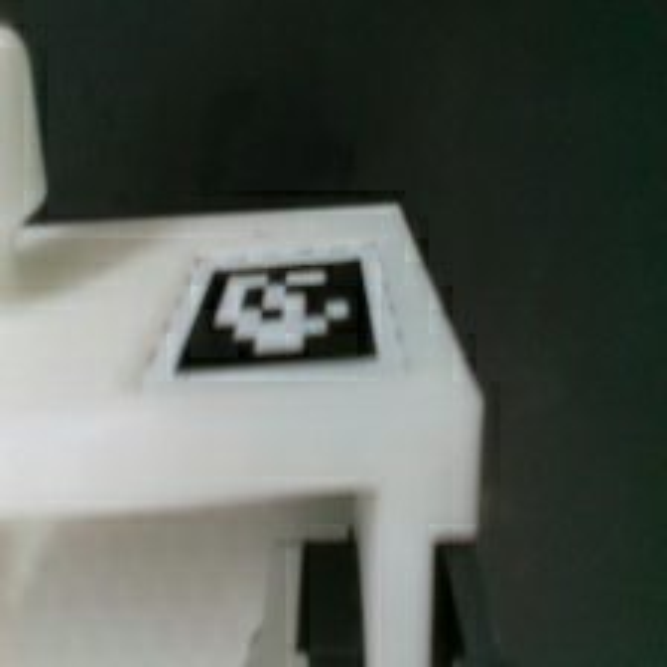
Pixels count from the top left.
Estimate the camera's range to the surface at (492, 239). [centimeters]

I'd say 13.2 centimetres.

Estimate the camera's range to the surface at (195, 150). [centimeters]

I'd say 12.4 centimetres.

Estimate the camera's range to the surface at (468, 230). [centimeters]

I'd say 13.2 centimetres.

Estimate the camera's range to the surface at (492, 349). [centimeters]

I'd say 13.9 centimetres.

